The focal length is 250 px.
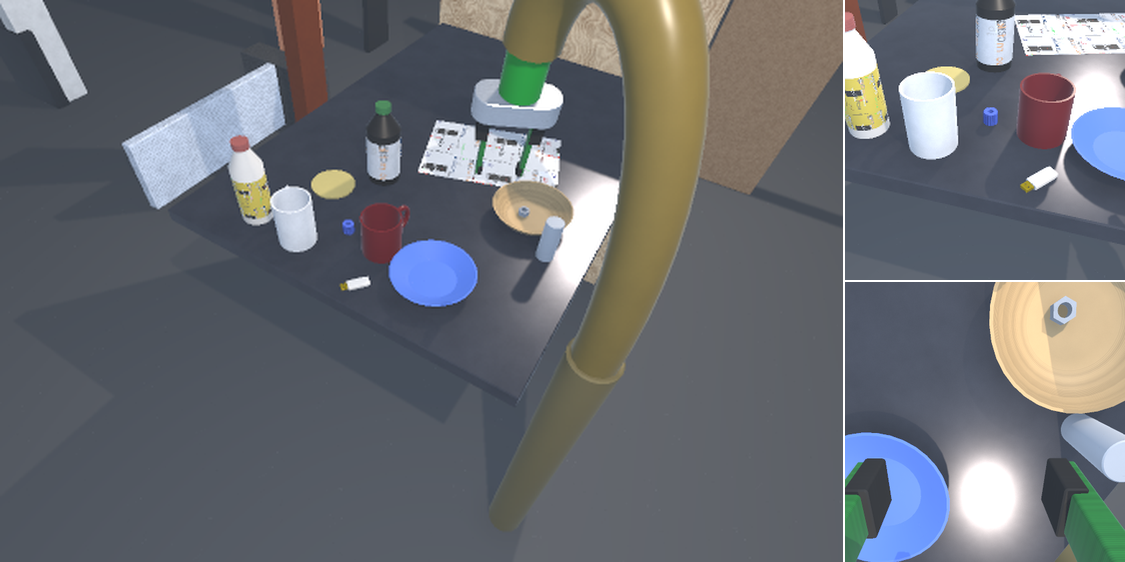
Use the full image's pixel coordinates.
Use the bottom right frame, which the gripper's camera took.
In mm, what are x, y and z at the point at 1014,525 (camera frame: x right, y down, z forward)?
(34, 120, 286)

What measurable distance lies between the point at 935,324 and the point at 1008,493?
0.192 m

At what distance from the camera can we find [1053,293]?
0.725 feet

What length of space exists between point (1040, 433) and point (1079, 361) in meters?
0.079

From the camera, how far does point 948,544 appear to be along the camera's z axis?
289mm

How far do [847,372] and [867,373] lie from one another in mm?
19

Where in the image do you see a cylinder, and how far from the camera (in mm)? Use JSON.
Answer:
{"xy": [1105, 448], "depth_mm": 178}

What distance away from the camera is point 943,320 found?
0.738ft

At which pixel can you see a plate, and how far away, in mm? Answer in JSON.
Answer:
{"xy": [908, 487], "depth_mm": 263}

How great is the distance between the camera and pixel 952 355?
233 millimetres

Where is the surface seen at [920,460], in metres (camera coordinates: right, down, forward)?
(-0.065, 0.039, 0.241)

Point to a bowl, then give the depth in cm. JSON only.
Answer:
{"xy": [1099, 331], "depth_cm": 23.2}

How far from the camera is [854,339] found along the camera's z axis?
225mm

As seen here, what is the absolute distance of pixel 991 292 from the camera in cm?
22.1

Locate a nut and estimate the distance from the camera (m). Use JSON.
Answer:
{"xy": [1070, 310], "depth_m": 0.219}

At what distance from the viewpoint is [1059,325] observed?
0.228 meters

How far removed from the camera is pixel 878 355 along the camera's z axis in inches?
9.03

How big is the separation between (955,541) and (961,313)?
0.251 metres
